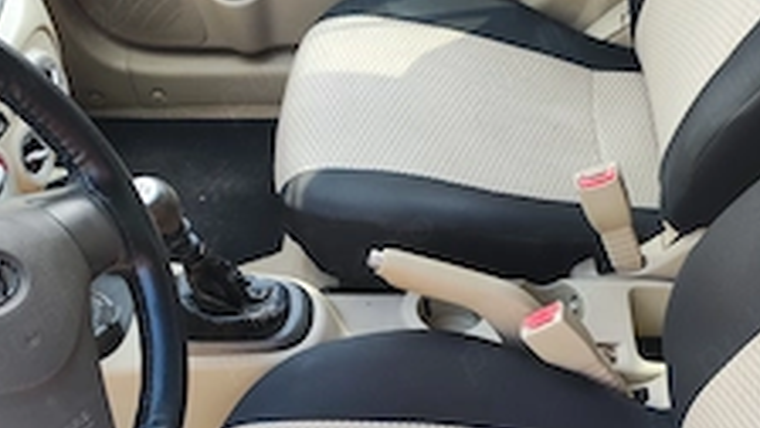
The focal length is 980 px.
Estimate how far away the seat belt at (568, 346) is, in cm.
102.9
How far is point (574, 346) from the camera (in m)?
1.016
